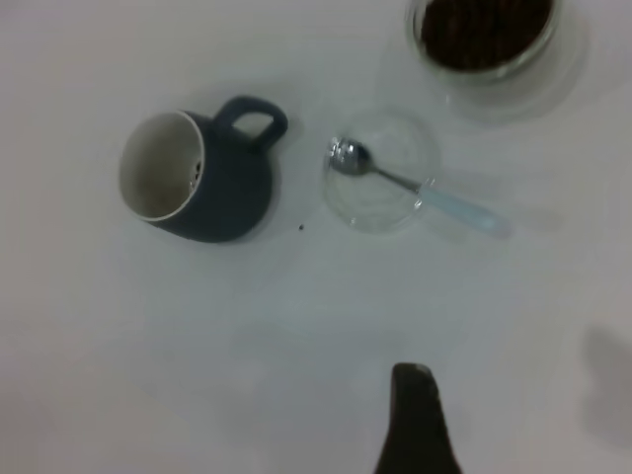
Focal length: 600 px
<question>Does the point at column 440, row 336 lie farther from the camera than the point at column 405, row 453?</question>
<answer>Yep.</answer>
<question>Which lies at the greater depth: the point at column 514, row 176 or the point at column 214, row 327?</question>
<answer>It's the point at column 214, row 327.</answer>
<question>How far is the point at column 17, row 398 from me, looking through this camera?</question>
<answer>The camera is 0.582m from the point at column 17, row 398.</answer>
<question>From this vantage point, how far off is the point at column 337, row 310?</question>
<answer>About 0.432m.</answer>
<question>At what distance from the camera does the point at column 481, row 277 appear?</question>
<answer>Estimated at 0.387m.</answer>
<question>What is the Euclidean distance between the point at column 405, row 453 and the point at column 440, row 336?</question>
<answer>It comes to 0.313m.</answer>
